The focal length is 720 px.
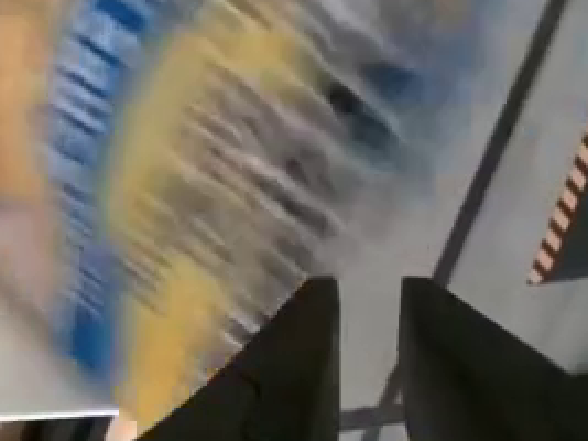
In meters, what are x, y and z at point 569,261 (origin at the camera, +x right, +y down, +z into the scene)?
(0.861, 0.126, 2.207)

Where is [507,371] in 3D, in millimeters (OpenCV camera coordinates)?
(22, 15, 73)

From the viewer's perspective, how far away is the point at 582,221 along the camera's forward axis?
213.5cm

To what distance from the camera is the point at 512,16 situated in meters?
1.558

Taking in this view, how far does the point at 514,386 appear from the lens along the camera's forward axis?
0.070 metres

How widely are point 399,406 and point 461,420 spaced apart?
204.1 cm

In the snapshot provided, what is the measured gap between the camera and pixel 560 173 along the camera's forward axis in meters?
1.960

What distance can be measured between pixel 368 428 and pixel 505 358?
2.009 metres

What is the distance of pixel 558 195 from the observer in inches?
78.72

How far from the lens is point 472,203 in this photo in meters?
1.794

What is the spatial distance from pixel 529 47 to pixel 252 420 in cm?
172.3

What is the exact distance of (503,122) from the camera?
1712mm

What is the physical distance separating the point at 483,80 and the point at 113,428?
1.498m

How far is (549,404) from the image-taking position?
0.218ft

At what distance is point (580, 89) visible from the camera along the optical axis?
1.830 metres

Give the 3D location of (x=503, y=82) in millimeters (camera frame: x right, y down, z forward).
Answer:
(492, -323, 1643)

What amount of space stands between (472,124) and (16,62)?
1.561 m
